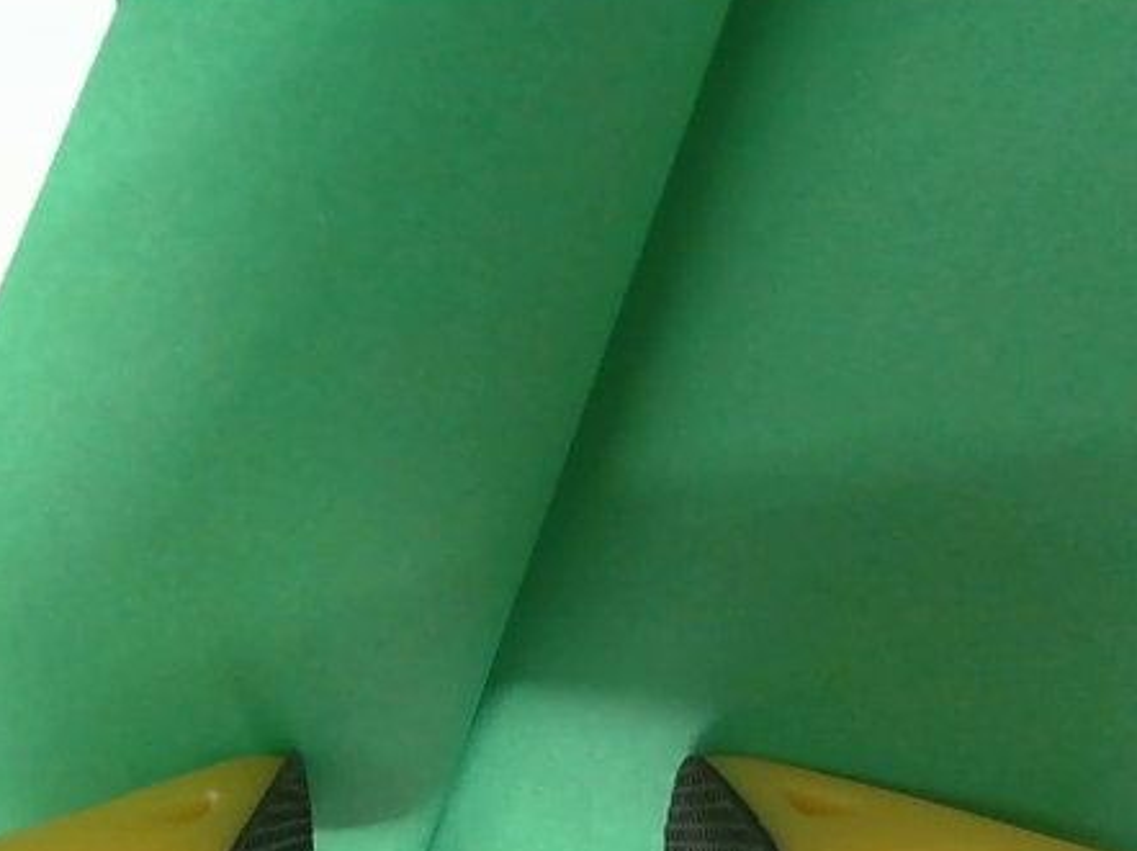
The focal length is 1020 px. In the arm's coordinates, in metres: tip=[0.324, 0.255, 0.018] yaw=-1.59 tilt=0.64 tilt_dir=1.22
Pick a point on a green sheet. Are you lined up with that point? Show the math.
Green sheet: pixel (929, 428)
Going straight down, the gripper lands at: (534, 773)
Gap right in the image: about 0.032 m
Gap up in the image: about 0.038 m
Image right, in the arm's axes = (cos(yaw), sin(yaw)) = (cos(-1.59), sin(-1.59)) = (-0.019, -1.000)
Image up, in the arm's axes = (-sin(yaw), cos(yaw)) = (1.000, -0.019)
Move = gap right * image right + gap up * image up = 0.032 * (-0.019, -1.000) + 0.038 * (1.000, -0.019) = (0.037, -0.033) m
Goal = tip + move = (0.324, 0.255) + (0.037, -0.033) = (0.361, 0.222) m
Distance to move = sqrt(0.037^2 + (-0.033)^2) = 0.050 m
Lined up (within 0.02 m)? 0.050 >= 0.02, so no
